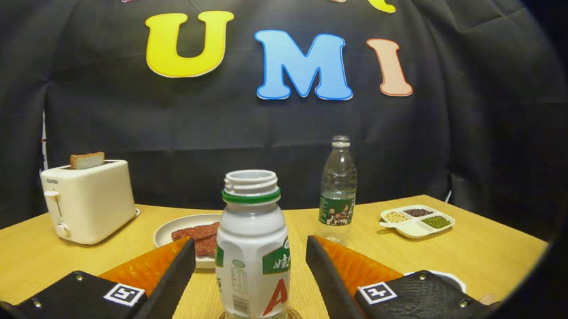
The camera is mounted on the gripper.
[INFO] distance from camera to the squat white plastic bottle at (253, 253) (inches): 4.3
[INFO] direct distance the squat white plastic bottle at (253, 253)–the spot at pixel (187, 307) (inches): 6.8
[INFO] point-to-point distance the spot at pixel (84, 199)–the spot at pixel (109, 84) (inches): 22.1
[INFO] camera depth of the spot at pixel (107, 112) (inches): 22.2
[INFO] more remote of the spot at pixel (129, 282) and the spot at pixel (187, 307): spot at pixel (187, 307)
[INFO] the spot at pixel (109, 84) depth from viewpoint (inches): 21.8
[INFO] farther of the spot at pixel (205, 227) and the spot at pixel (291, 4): spot at pixel (291, 4)
